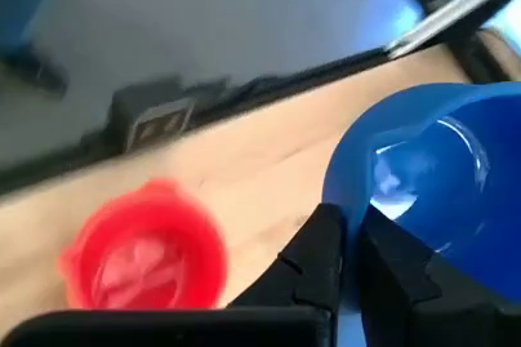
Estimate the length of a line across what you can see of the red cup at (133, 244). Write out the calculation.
True size ≈ 8.1 cm
Edge pixels: (72, 244), (223, 244)
Size in pixels = 223 - 72 = 151 px
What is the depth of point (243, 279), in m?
0.304
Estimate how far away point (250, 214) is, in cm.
32.9
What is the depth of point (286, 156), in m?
0.371
